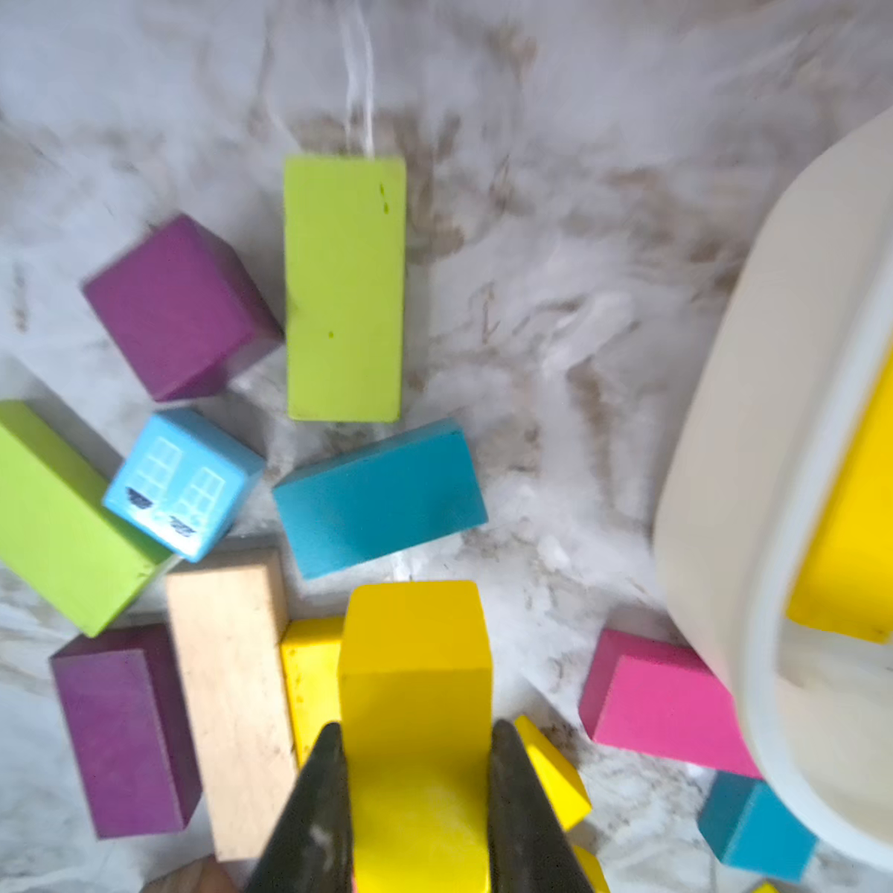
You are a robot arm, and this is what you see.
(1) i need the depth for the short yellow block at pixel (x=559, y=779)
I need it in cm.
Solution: 15.1
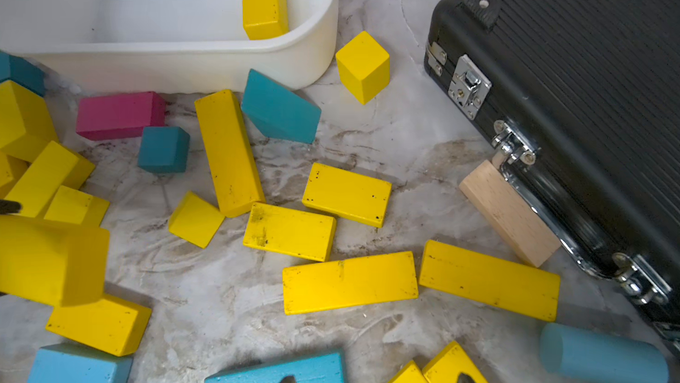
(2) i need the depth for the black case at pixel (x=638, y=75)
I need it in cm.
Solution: 18.2
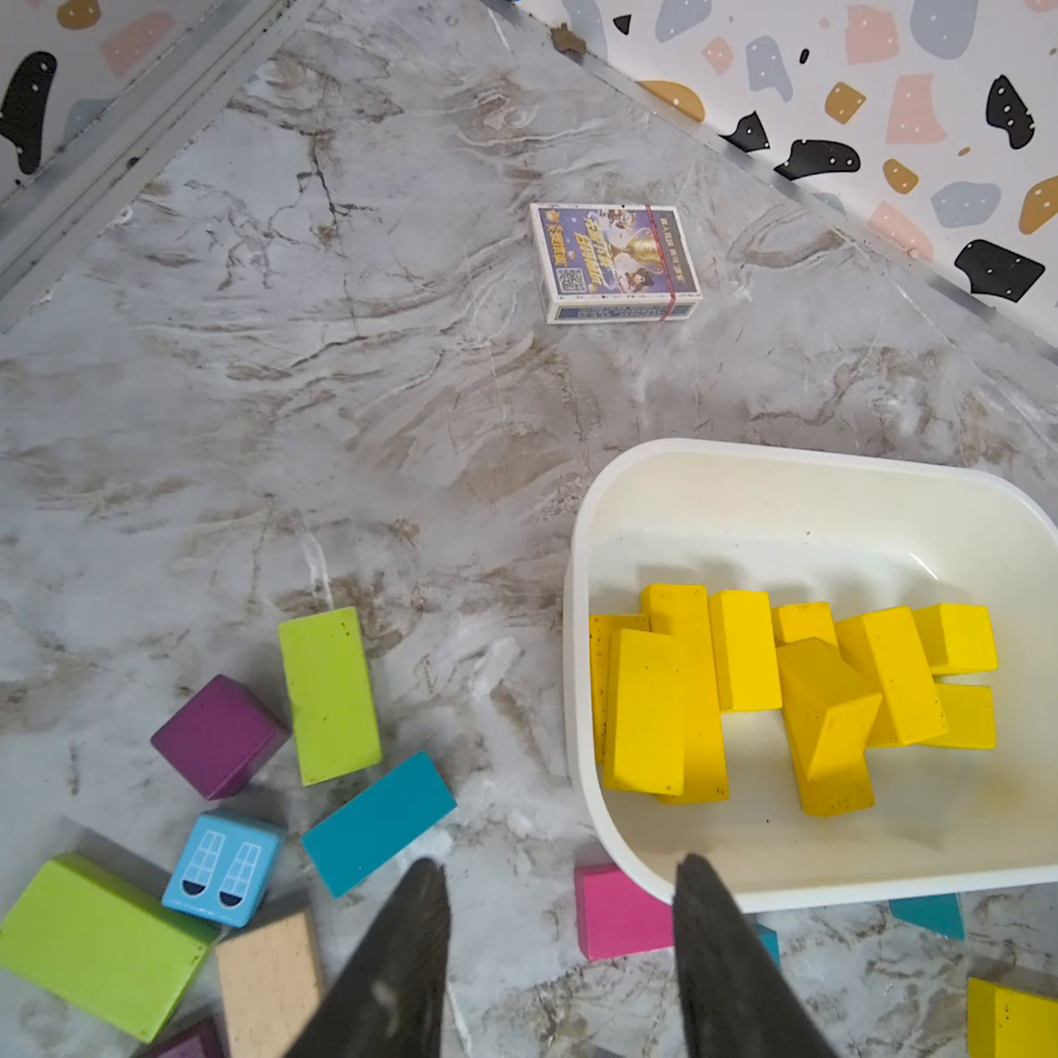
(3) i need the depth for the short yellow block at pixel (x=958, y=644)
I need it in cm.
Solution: 28.2
